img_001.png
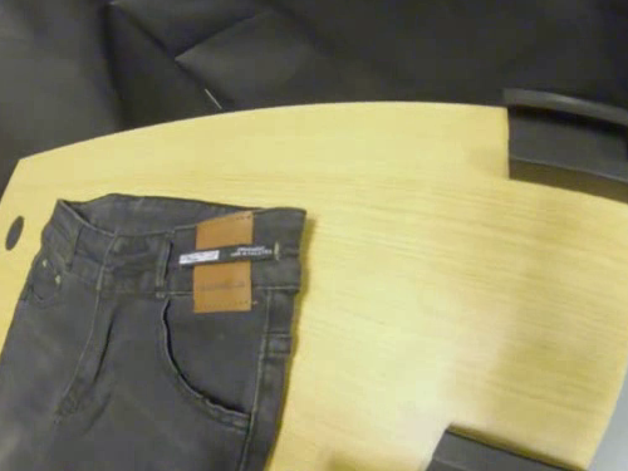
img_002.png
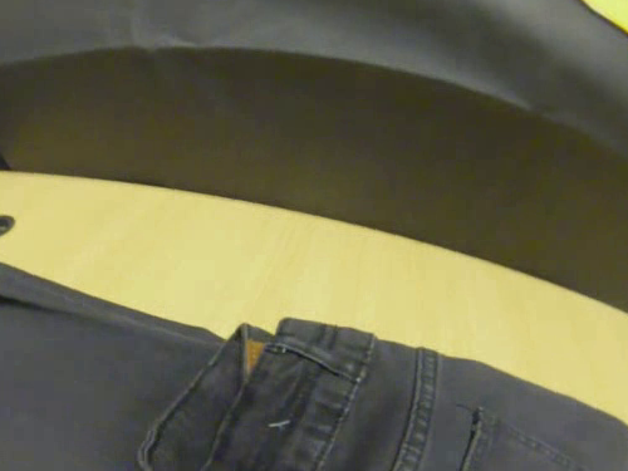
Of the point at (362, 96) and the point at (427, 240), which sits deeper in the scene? The point at (427, 240).
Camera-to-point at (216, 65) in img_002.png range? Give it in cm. Roughly 30.1 cm.
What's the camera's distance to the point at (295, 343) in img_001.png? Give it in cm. Roughly 20.3 cm.
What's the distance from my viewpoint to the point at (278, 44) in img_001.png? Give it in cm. Roughly 66.8 cm.
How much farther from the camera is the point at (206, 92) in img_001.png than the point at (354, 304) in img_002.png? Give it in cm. 48.9 cm.
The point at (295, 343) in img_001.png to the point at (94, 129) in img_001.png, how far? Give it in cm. Roughly 60.5 cm.
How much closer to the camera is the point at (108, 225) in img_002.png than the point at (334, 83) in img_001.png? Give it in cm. 42.1 cm.
